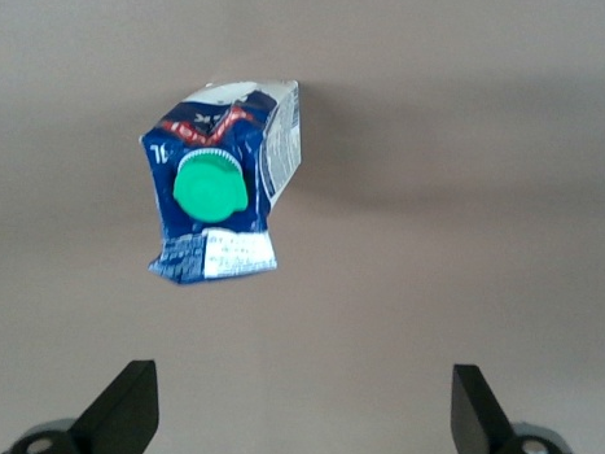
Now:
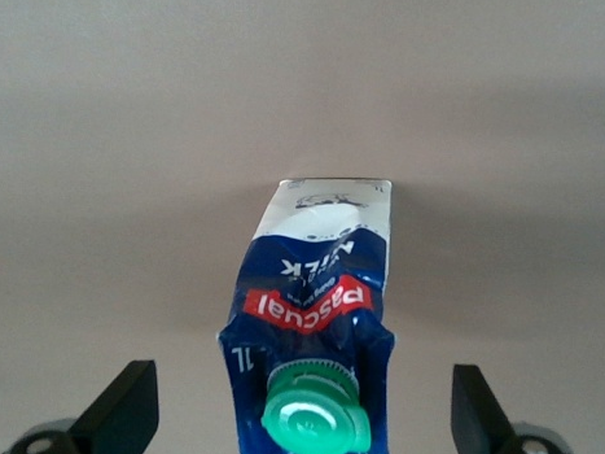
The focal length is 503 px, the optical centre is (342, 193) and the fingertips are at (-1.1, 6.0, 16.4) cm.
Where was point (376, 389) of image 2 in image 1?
[252, 170]
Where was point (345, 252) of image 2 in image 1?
[240, 101]
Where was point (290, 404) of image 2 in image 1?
[192, 175]
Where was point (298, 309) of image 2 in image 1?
[204, 135]
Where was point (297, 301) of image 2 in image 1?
[203, 132]
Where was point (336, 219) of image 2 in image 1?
[240, 90]
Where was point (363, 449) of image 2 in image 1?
[243, 206]
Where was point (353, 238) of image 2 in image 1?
[248, 95]
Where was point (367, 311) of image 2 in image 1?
[248, 123]
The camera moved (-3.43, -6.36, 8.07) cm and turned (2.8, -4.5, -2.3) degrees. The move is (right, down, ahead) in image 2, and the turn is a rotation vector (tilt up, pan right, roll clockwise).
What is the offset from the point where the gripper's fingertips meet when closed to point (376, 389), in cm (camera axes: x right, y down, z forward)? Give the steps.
Same point in image 1: (252, 170)
Lens distortion: small
Corrected for the turn = (252, 170) rotated by (-2.8, 4.5, 2.3) degrees = (293, 192)
Shift in y = 192 - 389 = -197 px
Pixels from centre = 192 - 193 = -1 px
Depth = (focal length * move down - pixels from centre * move ahead) / shift = (503 * (-6.36) - (-1) * 8.07) / (-197) = (-3199.08 - (-8.07)) / (-197) = -3191.01 / (-197) = 16.2 cm
Right of the camera = (x - centre x) * depth / focal length = (376 - 342) * 16.2 / 503 = 1.1 cm
Down from the camera = (y - centre y) * depth / focal length = (389 - 193) * 16.2 / 503 = 6.3 cm
Offset = (right, down, depth) - fingertips = (1.1, 6.3, 16.2) - (-1.1, 6.0, 16.4) = (2.2, 0.3, -0.2) cm
Between the fingers? maybe
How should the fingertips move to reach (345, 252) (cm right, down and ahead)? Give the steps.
Same point in image 1: (240, 101)
Lens distortion: small
Corrected for the turn = (240, 101) rotated by (-2.8, 4.5, 2.3) degrees = (284, 124)
Shift in y = 124 - 252 = -128 px
Pixels from centre = 124 - 193 = -69 px
Depth = (focal length * move down - pixels from centre * move ahead) / shift = (503 * (-6.36) - (-69) * 8.07) / (-128) = (-3199.08 - (-556.83)) / (-128) = -2642.25 / (-128) = 20.6 cm
Right of the camera = (x - centre x) * depth / focal length = (345 - 342) * 20.6 / 503 = 0.1 cm
Down from the camera = (y - centre y) * depth / focal length = (252 - 193) * 20.6 / 503 = 2.4 cm
Offset = (right, down, depth) - fingertips = (0.1, 2.4, 20.6) - (-1.1, 6.0, 16.4) = (1.2, -3.6, 4.2) cm
Between the fingers? no
